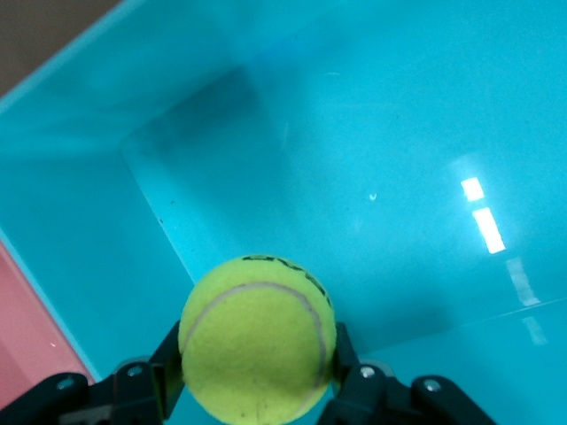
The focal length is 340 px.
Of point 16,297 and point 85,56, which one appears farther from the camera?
point 16,297

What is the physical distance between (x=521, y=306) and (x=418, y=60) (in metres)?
0.172

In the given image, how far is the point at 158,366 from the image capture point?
0.119 meters

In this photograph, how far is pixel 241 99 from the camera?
0.225 meters

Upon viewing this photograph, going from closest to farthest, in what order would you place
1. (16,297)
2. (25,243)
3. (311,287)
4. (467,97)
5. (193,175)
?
(311,287) < (25,243) < (467,97) < (193,175) < (16,297)

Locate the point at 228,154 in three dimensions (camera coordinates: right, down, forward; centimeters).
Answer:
(-4.0, -4.1, 23.8)

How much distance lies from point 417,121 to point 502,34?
61mm

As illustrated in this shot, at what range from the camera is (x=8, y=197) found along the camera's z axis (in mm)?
175

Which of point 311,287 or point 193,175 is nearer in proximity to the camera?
point 311,287

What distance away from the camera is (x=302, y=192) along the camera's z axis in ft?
0.768

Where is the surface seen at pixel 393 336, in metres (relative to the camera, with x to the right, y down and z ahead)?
(0.079, 0.090, 0.250)

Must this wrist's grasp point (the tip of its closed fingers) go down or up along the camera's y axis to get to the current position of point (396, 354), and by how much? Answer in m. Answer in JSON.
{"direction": "down", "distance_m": 0.041}

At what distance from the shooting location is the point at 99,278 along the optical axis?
0.202m

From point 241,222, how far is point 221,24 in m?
0.133

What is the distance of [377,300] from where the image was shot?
0.244m

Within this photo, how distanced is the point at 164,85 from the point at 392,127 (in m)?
0.137

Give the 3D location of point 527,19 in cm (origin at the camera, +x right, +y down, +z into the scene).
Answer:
(12.8, -10.3, 18.0)

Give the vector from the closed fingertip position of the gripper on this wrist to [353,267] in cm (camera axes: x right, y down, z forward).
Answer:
(5.9, -2.2, 7.8)

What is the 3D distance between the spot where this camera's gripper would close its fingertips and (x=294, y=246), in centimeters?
9.2

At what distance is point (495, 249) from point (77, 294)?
0.251 meters

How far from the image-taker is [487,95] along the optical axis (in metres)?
0.194

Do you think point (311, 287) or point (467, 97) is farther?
point (467, 97)

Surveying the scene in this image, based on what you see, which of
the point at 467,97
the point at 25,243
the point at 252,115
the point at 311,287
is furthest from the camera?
the point at 252,115

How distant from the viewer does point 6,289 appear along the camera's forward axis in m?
0.323

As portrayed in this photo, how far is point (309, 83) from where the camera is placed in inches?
8.37

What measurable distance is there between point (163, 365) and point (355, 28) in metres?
0.198

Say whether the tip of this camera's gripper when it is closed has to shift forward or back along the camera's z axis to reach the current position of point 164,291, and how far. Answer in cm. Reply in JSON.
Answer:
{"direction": "forward", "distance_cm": 8.0}
